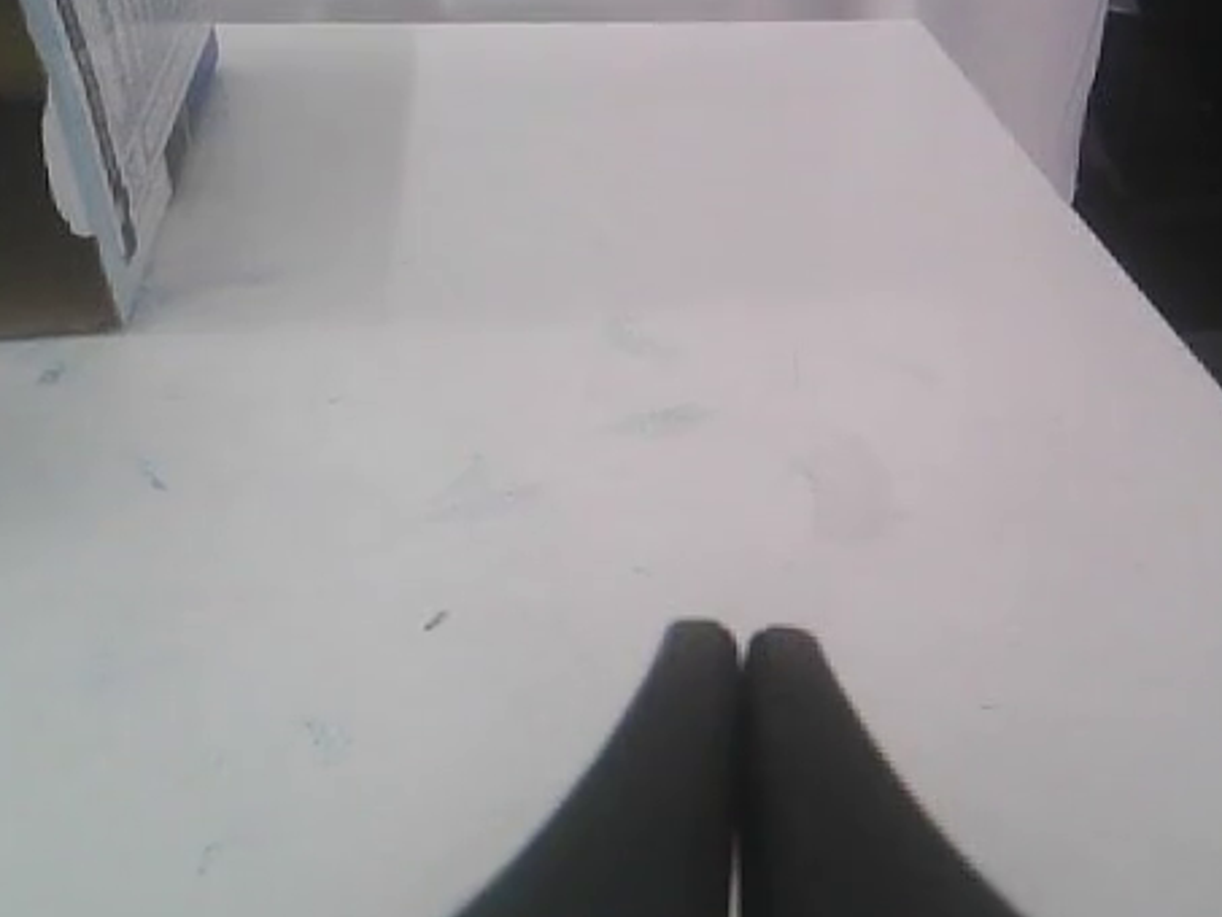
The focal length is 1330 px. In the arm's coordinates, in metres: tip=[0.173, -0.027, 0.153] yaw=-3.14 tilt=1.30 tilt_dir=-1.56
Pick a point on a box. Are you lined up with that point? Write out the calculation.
Box: pixel (111, 28)
Going straight down, the gripper lands: below the picture
Error right in the picture ≈ -0.216 m
Error up in the picture ≈ 0.371 m
Picture right, in the arm's axes = (cos(yaw), sin(yaw)) = (cos(-3.14), sin(-3.14)) = (-1.000, -0.002)
Picture up, in the arm's axes = (-sin(yaw), cos(yaw)) = (0.002, -1.000)
Move = error right · picture right + error up · picture up = -0.216 · (-1.000, -0.002) + 0.371 · (0.002, -1.000) = (0.217, -0.371) m
Target = tip + move = (0.173, -0.027) + (0.217, -0.371) = (0.390, -0.398) m
Length of the move = √(0.217² + (-0.371)²) = 0.430 m
Lined up (within 0.02 m)? 0.430 ≥ 0.02, so no
